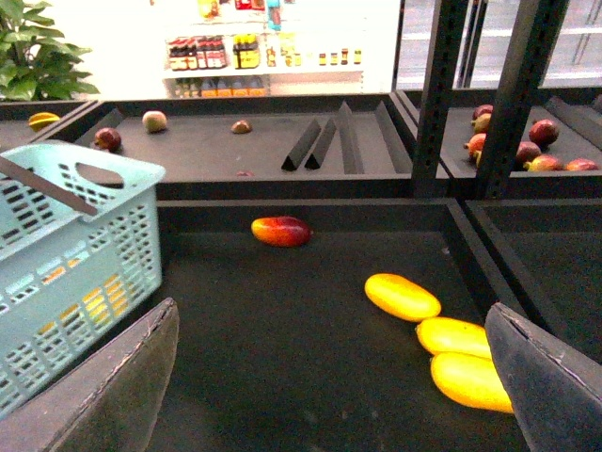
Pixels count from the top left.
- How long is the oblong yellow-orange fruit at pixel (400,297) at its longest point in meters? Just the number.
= 0.123
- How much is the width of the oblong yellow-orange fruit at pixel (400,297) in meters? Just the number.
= 0.063
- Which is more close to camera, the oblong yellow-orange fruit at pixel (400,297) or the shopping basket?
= shopping basket
